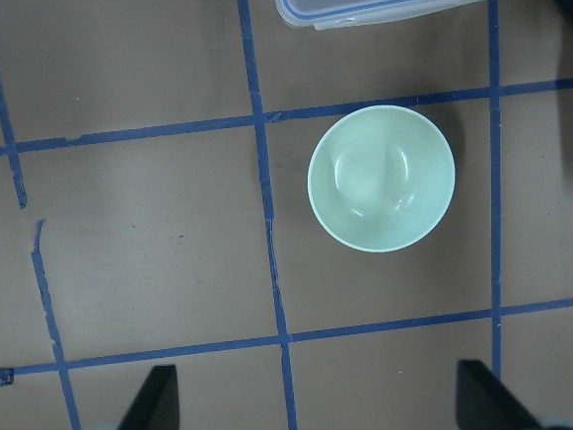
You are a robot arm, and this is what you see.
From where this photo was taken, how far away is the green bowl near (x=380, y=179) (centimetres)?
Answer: 47 cm.
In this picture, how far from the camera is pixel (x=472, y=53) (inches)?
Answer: 18 in.
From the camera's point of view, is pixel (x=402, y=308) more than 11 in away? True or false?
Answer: True.
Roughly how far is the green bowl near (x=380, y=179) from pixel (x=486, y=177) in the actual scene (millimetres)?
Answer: 113 mm.
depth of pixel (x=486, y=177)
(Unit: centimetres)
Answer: 48 cm.
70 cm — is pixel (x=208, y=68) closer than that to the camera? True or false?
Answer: True.
